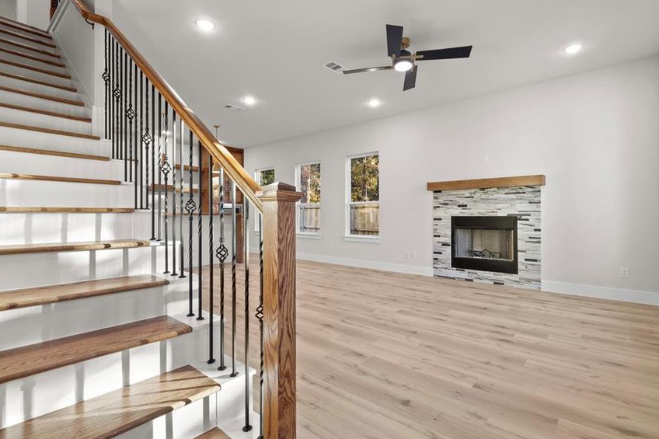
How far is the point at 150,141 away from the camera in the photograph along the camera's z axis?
97.5 inches

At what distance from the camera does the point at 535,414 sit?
1751 mm

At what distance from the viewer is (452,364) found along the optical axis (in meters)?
2.32

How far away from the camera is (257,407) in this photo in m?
1.81

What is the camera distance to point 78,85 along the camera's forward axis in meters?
3.48

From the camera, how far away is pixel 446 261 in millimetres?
5517

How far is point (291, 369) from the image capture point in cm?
125

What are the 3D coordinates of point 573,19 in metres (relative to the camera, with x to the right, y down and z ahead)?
(2.37, -1.94, 3.16)

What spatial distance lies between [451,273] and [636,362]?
3.12 m

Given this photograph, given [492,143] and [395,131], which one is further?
[395,131]

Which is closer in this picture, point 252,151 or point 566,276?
point 566,276

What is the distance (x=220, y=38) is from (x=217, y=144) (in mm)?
2741

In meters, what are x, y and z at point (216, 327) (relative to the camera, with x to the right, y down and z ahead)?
(-0.56, 0.54, 1.65)

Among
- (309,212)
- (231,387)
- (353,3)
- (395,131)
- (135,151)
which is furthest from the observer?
(309,212)

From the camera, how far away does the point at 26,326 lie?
1359 millimetres

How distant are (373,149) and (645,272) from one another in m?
4.47

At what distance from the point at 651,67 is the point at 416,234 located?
3.71 meters

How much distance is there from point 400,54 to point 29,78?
3579 millimetres

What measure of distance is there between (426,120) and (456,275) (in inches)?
108

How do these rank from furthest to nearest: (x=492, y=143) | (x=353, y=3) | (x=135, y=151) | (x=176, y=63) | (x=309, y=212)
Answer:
(x=309, y=212), (x=492, y=143), (x=176, y=63), (x=353, y=3), (x=135, y=151)

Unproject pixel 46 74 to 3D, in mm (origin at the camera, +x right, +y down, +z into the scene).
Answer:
(-2913, -1497, 3444)

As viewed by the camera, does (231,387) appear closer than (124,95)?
Yes

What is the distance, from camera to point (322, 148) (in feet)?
24.6
